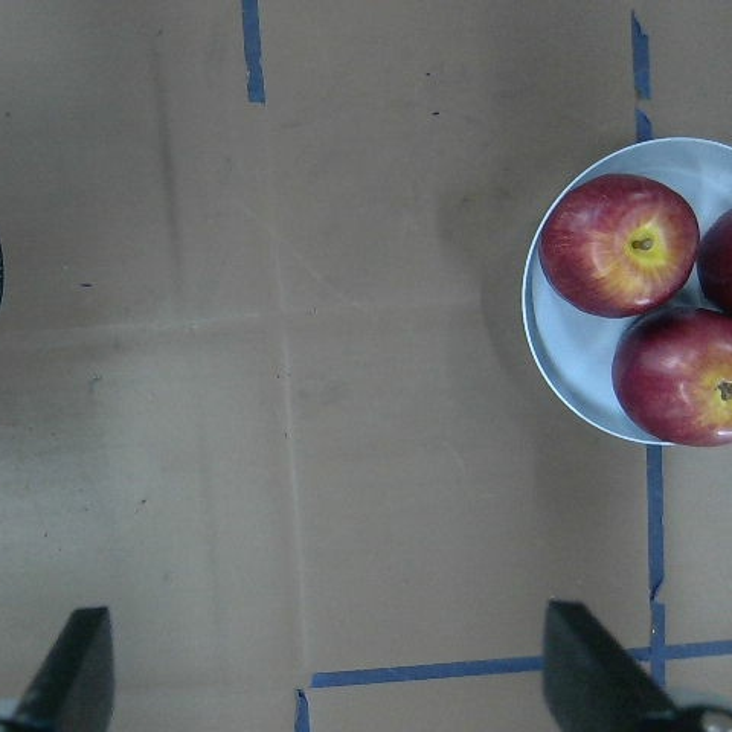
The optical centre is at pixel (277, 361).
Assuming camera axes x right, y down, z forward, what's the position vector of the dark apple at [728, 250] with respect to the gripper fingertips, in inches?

9.4, -4.8, 9.0

